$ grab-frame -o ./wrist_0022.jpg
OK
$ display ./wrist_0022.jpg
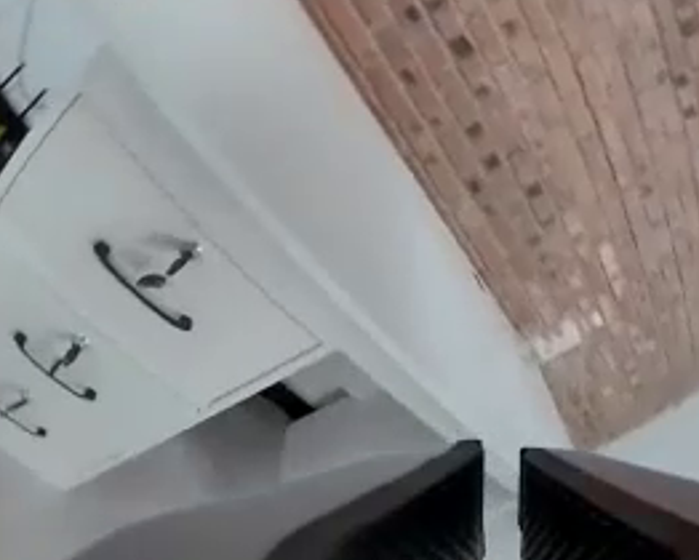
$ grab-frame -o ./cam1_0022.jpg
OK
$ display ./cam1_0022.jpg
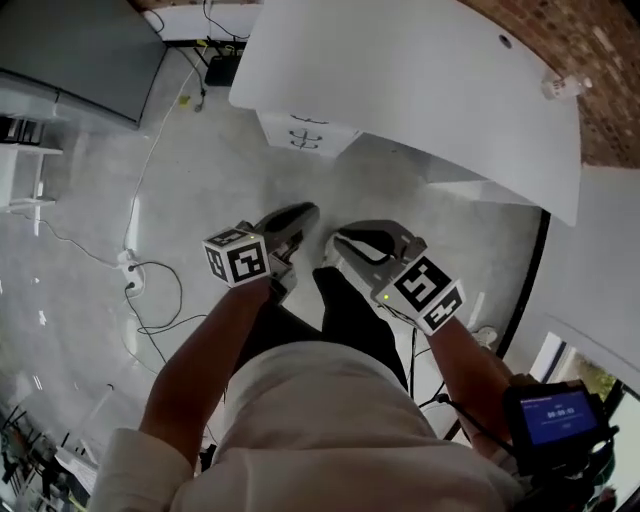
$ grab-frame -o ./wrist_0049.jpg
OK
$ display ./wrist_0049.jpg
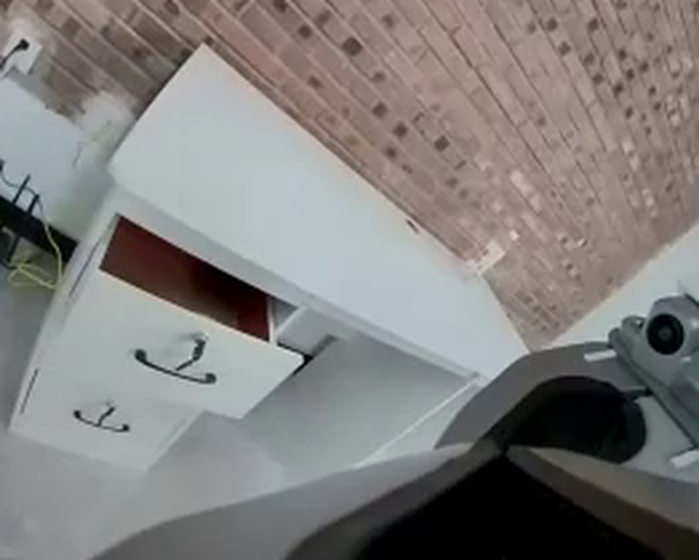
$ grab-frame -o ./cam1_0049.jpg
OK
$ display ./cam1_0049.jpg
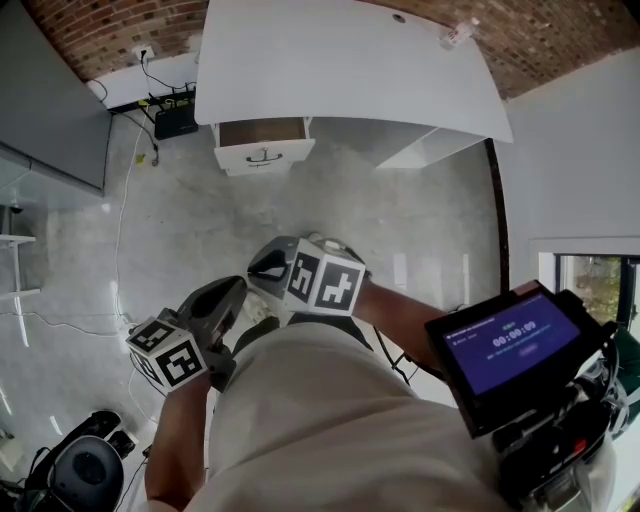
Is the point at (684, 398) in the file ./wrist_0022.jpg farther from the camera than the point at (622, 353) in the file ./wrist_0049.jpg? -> yes
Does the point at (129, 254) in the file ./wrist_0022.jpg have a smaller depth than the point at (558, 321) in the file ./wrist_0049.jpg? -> yes
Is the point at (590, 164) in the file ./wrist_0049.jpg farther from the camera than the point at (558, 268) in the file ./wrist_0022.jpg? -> yes
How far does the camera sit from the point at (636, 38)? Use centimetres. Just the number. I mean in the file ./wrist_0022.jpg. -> 66.9
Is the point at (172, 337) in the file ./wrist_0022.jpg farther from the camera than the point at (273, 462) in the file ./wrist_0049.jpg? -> no
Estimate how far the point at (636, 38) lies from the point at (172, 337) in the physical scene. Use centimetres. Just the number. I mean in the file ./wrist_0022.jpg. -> 104.8
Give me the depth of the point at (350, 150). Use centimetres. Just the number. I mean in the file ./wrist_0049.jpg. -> 115.8
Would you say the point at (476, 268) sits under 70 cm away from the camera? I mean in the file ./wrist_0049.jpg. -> no
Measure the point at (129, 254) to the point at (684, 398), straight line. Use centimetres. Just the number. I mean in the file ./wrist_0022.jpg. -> 201.4
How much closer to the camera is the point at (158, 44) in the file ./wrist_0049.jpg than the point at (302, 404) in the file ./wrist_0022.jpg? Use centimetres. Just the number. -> 39.5
